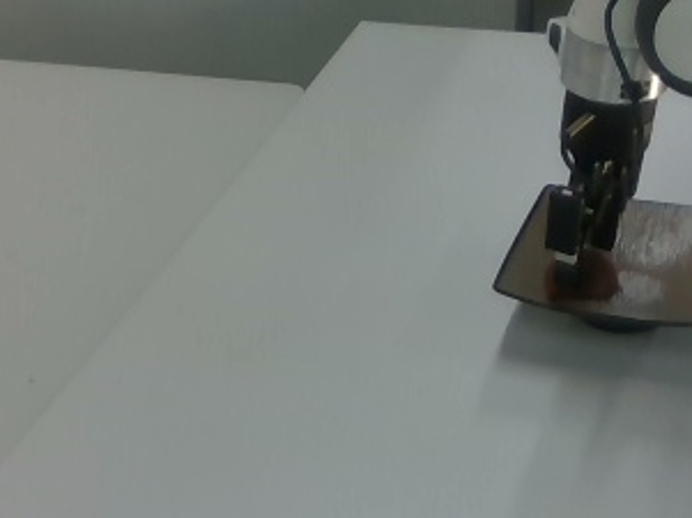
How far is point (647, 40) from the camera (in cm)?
99.7
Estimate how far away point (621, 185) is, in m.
1.22
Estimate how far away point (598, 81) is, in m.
1.11
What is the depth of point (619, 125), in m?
1.14
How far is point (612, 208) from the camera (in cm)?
125.7
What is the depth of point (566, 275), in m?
1.23
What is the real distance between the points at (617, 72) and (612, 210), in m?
0.18
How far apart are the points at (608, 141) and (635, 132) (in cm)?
2.3
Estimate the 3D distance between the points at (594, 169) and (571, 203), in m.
0.04
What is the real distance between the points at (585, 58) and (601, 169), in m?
0.10
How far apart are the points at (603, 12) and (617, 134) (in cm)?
10.5
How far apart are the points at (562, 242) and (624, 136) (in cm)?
10.2
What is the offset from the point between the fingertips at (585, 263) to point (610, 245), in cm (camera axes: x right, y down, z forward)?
2.6, -1.8, 1.3
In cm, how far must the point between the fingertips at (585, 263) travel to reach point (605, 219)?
4.4
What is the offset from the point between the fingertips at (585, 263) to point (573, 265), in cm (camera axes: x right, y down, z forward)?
-2.0, 0.6, -4.4
